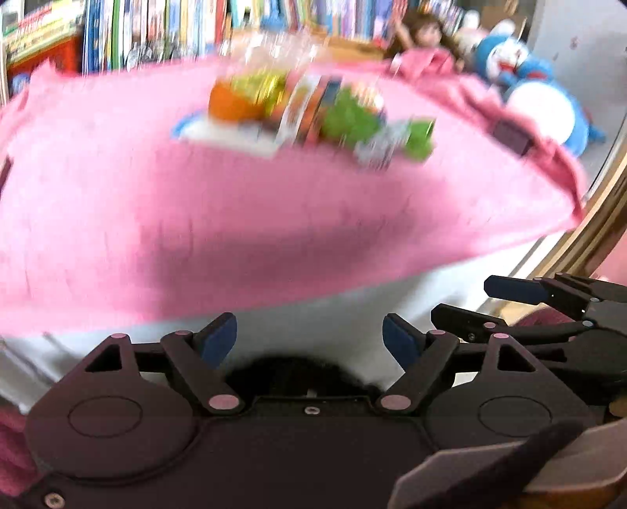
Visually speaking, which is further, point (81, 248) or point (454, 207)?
point (454, 207)

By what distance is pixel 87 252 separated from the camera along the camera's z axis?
5.99 inches

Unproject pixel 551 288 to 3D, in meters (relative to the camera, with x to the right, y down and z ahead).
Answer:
(0.174, 0.030, 0.159)

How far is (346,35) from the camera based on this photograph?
618 mm

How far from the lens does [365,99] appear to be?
319 mm

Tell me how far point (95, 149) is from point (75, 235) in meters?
0.13

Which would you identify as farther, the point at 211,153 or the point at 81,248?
the point at 211,153

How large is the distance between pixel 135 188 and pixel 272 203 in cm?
10.9

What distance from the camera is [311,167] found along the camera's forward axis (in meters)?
0.24

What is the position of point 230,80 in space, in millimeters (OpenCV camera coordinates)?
(-85, -174, 262)

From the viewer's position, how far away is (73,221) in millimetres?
158

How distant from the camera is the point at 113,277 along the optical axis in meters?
0.17

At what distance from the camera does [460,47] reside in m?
0.56

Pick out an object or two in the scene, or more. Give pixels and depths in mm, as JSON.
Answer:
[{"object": "doll", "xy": [423, 35], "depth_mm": 544}, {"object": "dark box", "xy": [513, 137], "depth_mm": 377}, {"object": "pink cloth", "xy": [195, 219], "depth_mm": 178}]

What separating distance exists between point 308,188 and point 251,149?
0.08 metres

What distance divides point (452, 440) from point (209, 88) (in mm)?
467

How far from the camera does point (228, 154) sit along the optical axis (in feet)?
0.79

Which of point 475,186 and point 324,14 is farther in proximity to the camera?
point 324,14
